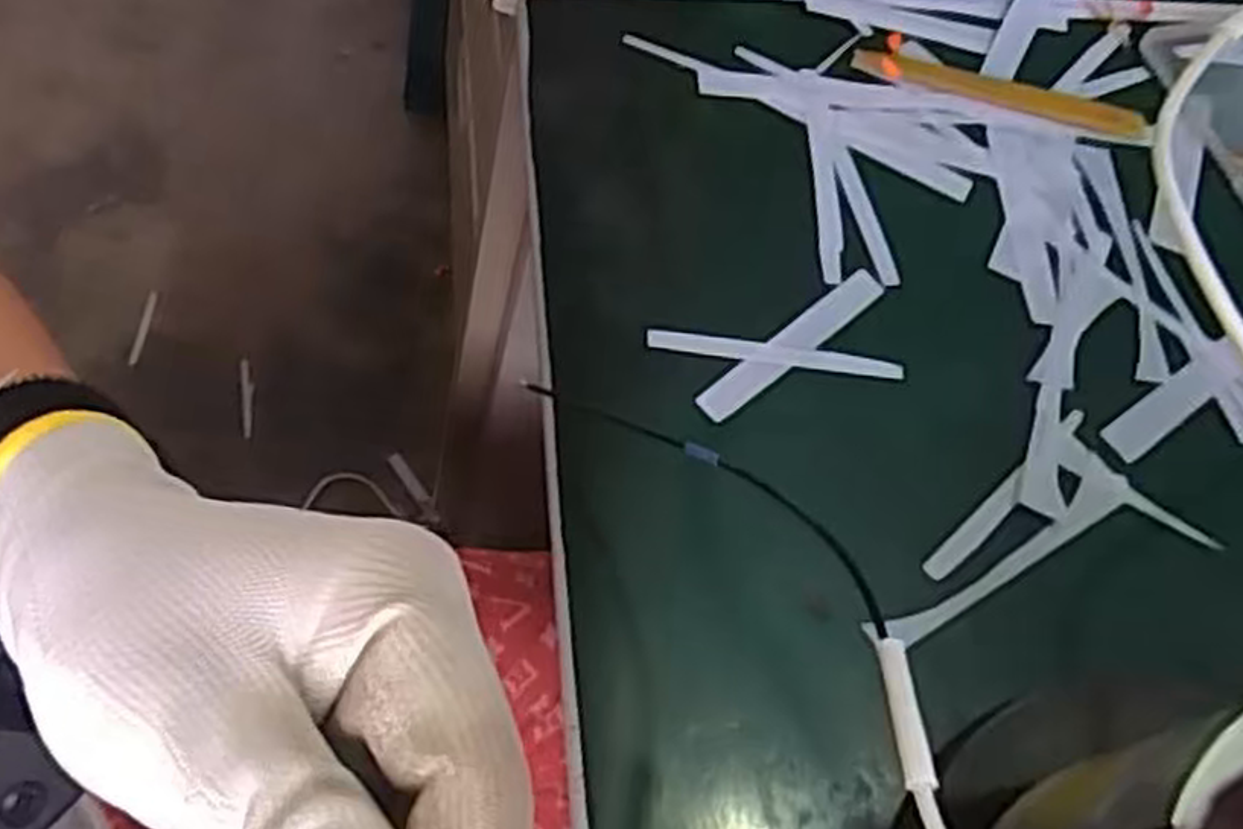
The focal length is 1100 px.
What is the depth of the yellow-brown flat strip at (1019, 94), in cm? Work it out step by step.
Edges: (854, 54), (1151, 136)
Physical size ~ 13.9 cm
Size in pixels = sqrt((1151 - 854)**2 + (136 - 54)**2) = 308 px
Depth = focal length * physical size / size in pixels = 1100 * 13.9 / 308 = 49.6 cm
